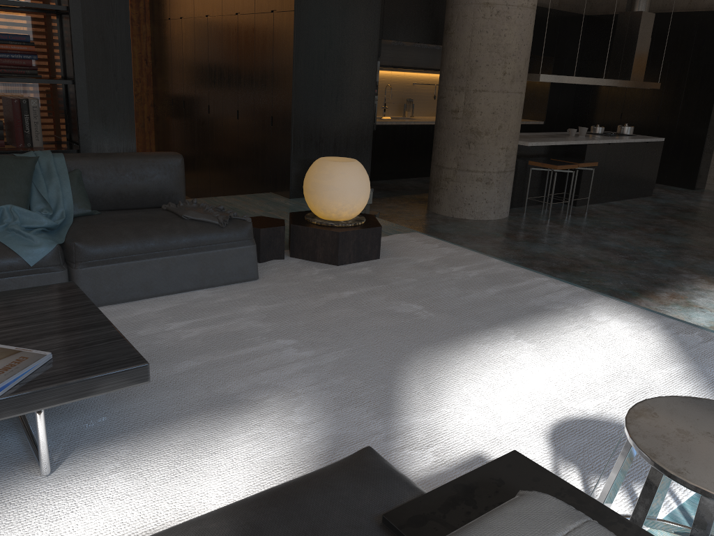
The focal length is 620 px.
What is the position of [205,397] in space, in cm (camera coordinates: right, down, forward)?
(-58, 50, 237)

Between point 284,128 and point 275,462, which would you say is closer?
point 275,462

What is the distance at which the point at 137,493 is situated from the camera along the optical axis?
183 centimetres

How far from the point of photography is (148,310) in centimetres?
316

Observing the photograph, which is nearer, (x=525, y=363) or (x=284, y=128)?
(x=525, y=363)

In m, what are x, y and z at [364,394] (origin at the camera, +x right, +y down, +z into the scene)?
(0.03, 0.50, 2.46)

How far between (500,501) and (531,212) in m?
7.51

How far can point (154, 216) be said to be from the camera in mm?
3448

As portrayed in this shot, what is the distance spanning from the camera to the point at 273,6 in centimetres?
583

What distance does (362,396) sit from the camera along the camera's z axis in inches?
96.2

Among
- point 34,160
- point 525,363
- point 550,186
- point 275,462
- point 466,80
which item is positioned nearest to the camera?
point 275,462

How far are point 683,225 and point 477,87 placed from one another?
133 inches

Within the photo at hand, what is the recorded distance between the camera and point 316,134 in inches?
239

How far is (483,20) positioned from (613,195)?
3904mm

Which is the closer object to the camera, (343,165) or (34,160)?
(34,160)

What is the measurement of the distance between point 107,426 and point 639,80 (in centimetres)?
974

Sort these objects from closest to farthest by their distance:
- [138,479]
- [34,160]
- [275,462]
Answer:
[138,479], [275,462], [34,160]

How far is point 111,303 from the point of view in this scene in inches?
126

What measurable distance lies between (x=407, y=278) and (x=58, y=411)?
223 cm

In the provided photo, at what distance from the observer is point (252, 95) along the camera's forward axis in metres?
6.38

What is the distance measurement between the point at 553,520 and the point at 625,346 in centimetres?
252

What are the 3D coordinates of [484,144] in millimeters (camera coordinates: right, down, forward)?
(1543, -1492, 7496)

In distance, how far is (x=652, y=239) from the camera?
7318mm
